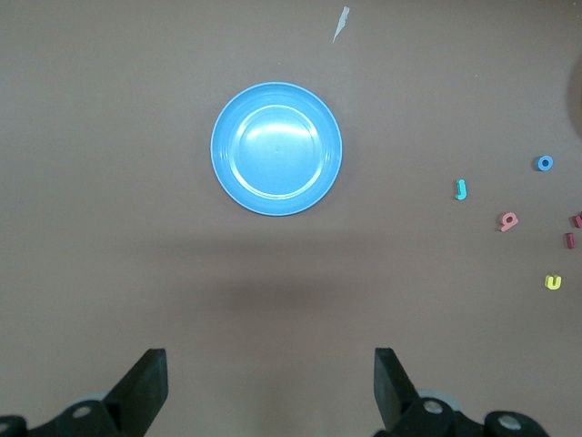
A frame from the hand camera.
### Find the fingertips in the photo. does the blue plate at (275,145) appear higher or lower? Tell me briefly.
In the photo, the blue plate at (275,145) appears higher than the fingertips.

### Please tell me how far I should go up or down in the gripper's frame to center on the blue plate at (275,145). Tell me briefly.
Move 5.8 inches up.

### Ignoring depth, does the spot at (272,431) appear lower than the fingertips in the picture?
Yes.

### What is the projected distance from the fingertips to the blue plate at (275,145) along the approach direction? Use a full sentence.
Along the gripper's pointing direction, the blue plate at (275,145) lies ahead of the fingertips by 15.6 inches.

